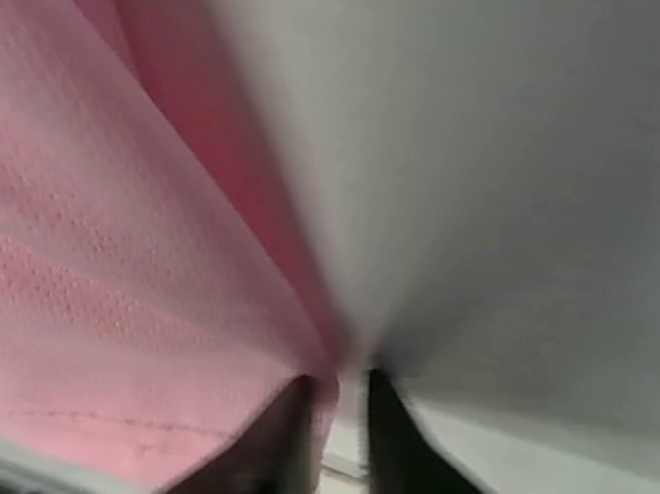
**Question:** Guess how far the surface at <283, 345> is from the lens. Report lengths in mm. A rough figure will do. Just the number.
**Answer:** 131

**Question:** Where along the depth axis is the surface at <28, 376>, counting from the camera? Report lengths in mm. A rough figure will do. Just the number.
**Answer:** 152

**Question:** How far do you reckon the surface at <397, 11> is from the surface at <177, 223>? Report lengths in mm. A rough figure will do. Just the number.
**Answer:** 43

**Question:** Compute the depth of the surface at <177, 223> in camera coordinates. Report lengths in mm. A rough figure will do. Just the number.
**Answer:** 102

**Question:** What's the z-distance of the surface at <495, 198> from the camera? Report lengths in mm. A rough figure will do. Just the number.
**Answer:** 89

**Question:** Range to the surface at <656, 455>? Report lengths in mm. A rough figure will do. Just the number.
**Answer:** 133

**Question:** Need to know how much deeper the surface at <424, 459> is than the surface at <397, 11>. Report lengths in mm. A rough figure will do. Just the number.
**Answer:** 29

